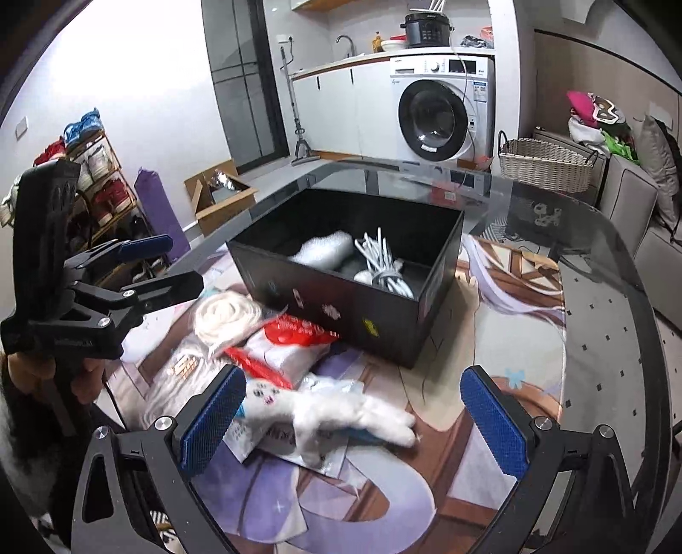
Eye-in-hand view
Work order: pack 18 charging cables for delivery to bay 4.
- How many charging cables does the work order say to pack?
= The work order says to pack 18 charging cables.
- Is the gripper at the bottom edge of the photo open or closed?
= It is open.
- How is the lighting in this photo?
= Bright indoor lighting.
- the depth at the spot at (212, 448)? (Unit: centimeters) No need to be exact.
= 7
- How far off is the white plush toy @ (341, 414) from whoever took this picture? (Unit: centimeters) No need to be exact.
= 14
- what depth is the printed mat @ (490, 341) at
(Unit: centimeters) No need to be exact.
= 19
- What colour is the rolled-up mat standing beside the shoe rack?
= The rolled-up mat is purple.
